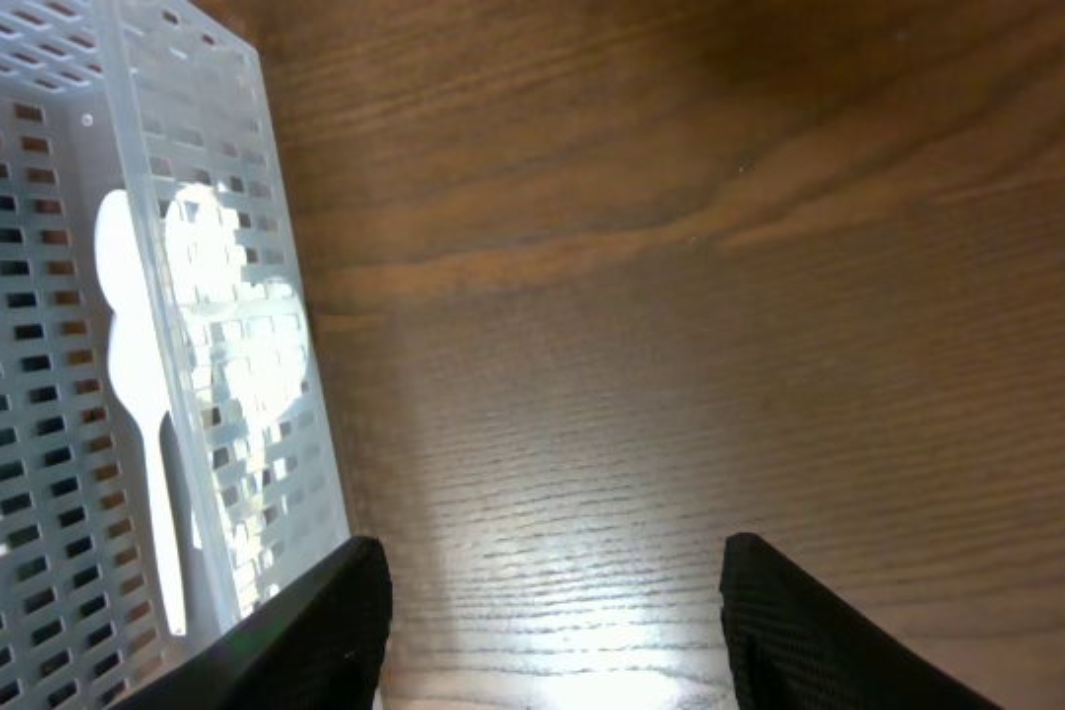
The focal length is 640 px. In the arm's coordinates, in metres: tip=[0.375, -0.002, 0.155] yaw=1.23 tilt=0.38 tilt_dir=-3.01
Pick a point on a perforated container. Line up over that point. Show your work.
Perforated container: pixel (26, 71)
Going straight down, the gripper lands at: (621, 402)
Error right in the image ≈ -0.246 m
Error up in the image ≈ 0.134 m
Image right, in the arm's axes = (cos(yaw), sin(yaw)) = (cos(1.23), sin(1.23)) = (0.334, 0.942)
Image up, in the arm's axes = (-sin(yaw), cos(yaw)) = (-0.942, 0.334)
Move = error right * image right + error up * image up = -0.246 * (0.334, 0.942) + 0.134 * (-0.942, 0.334) = (-0.208, -0.187) m
New position = tip + move = (0.375, -0.002) + (-0.208, -0.187) = (0.167, -0.189) m
Length of the move = sqrt((-0.208)^2 + (-0.187)^2) = 0.280 m
Lined up before moving (within 0.02 m)? 0.280 >= 0.02, so no
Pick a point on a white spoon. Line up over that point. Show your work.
White spoon: pixel (137, 367)
Going straight down, the gripper lands at: (621, 402)
Error right in the image ≈ -0.219 m
Error up in the image ≈ 0.008 m
Image right, in the arm's axes = (cos(yaw), sin(yaw)) = (cos(1.23), sin(1.23)) = (0.334, 0.942)
Image up, in the arm's axes = (-sin(yaw), cos(yaw)) = (-0.942, 0.334)
Move = error right * image right + error up * image up = -0.219 * (0.334, 0.942) + 0.008 * (-0.942, 0.334) = (-0.081, -0.204) m
New position = tip + move = (0.375, -0.002) + (-0.081, -0.204) = (0.294, -0.206) m
Length of the move = sqrt((-0.081)^2 + (-0.204)^2) = 0.219 m
Lined up before moving (within 0.02 m)? 0.219 >= 0.02, so no
